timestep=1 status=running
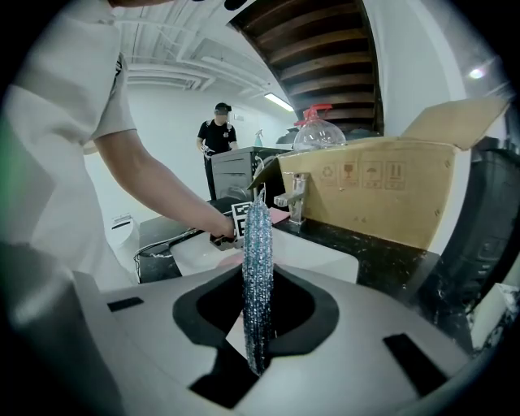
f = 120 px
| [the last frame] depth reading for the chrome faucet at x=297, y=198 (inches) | 13 |
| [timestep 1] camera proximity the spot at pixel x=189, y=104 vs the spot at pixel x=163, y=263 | spot at pixel x=163, y=263 |
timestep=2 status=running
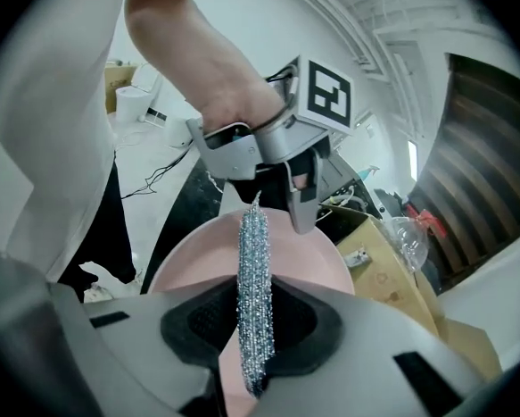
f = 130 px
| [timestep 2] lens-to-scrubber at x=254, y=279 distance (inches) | 3 |
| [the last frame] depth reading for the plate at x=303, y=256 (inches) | 7 |
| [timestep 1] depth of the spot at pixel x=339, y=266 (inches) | 9 |
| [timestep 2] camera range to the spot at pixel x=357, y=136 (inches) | 78 |
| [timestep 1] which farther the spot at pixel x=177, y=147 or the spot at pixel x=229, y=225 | spot at pixel x=177, y=147 |
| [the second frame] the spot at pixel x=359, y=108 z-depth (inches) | 64 |
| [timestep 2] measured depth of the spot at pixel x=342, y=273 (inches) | 7 |
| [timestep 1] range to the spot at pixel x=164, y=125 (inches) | 58 |
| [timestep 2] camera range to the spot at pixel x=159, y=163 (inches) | 50 |
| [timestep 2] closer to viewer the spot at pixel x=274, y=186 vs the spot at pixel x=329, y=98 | spot at pixel x=329, y=98 |
